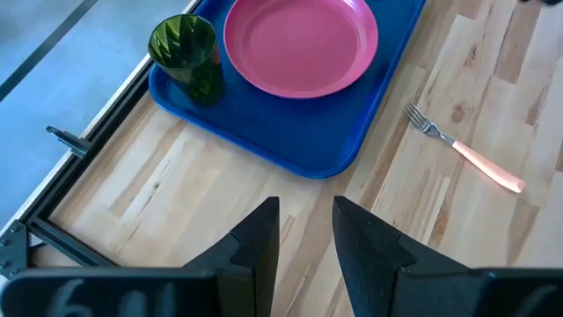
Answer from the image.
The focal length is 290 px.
Please find the distance between the handle at (501, 176) and the gripper's fingertips. The gap is 0.445 m.
